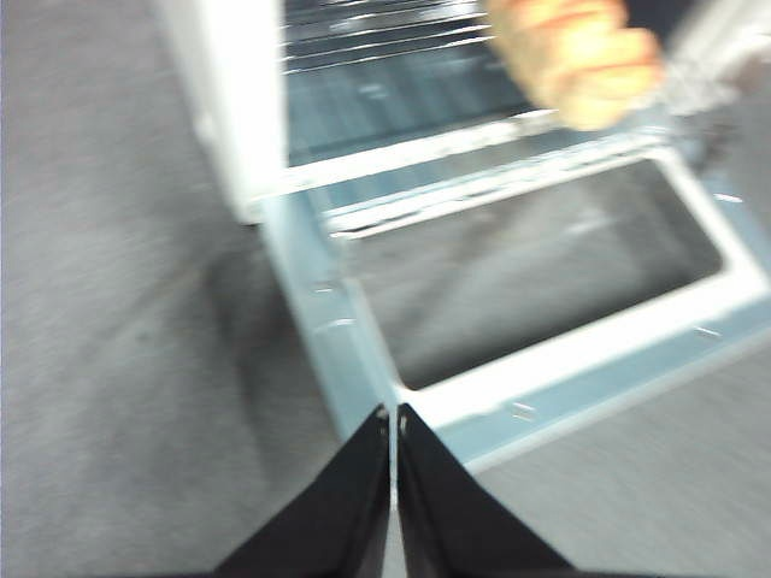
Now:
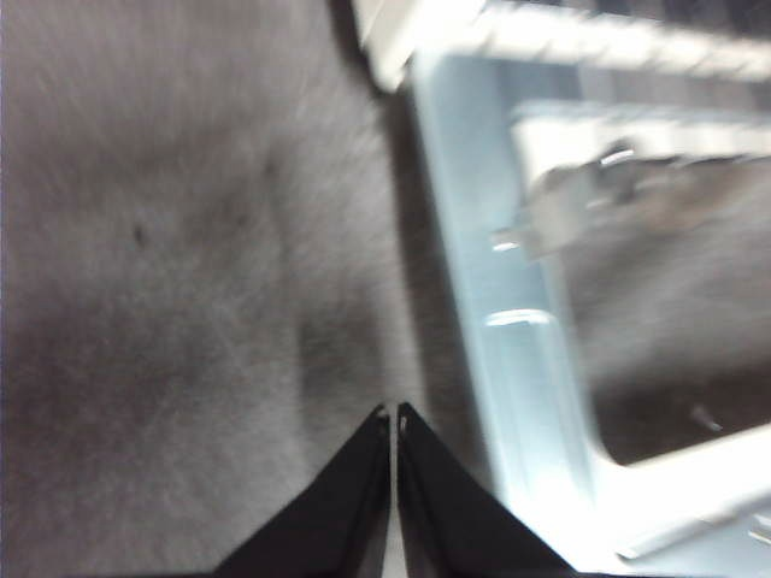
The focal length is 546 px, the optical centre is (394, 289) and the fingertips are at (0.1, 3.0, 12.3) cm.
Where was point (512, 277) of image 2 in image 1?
[328, 304]
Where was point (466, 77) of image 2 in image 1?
[295, 204]
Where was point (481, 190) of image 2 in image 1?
[305, 263]
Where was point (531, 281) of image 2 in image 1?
[341, 305]
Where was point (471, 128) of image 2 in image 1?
[299, 231]
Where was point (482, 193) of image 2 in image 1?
[305, 263]
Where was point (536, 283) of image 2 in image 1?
[345, 306]
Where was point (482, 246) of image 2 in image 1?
[308, 292]
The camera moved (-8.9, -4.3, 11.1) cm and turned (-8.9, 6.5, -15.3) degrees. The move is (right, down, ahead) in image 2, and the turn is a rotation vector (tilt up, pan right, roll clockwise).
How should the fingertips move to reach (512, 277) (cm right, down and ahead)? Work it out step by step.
In image 1: (328, 304)
Lens distortion: small
Without the rotation = (328, 304) rotated by (8.9, -6.5, 15.3) degrees = (273, 192)
Shift in x = 273 - 512 = -239 px
Pixels from centre = 273 - 394 = -121 px
Depth = (focal length * move right - pixels from centre * move ahead) / shift = (546 * (-8.9) - (-121) * 11.1) / (-239) = (-4859.4 - (-1343.1)) / (-239) = -3516.3 / (-239) = 14.7 cm
Right of the camera = (x - centre x) * depth / focal length = (512 - 394) * 14.7 / 546 = 3.2 cm
Down from the camera = (y - centre y) * depth / focal length = (277 - 289) * 14.7 / 546 = -0.3 cm
Offset = (right, down, depth) - fingertips = (3.2, -0.3, 14.7) - (0.1, 3.0, 12.3) = (3.1, -3.3, 2.4) cm
Is that point where the fingertips would close? no
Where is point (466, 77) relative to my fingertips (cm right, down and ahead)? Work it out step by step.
In image 1: (295, 204)
Lens distortion: small
Without the rotation = (295, 204) rotated by (8.9, -6.5, 15.3) degrees = (264, 78)
Shift in x = 264 - 466 = -202 px
Pixels from centre = 264 - 394 = -130 px
Depth = (focal length * move right - pixels from centre * move ahead) / shift = (546 * (-8.9) - (-130) * 11.1) / (-202) = (-4859.4 - (-1443)) / (-202) = -3416.4 / (-202) = 16.9 cm
Right of the camera = (x - centre x) * depth / focal length = (466 - 394) * 16.9 / 546 = 2.2 cm
Down from the camera = (y - centre y) * depth / focal length = (77 - 289) * 16.9 / 546 = -6.6 cm
Offset = (right, down, depth) - fingertips = (2.2, -6.6, 16.9) - (0.1, 3.0, 12.3) = (2.1, -9.6, 4.6) cm
Is that point where the fingertips would close? no
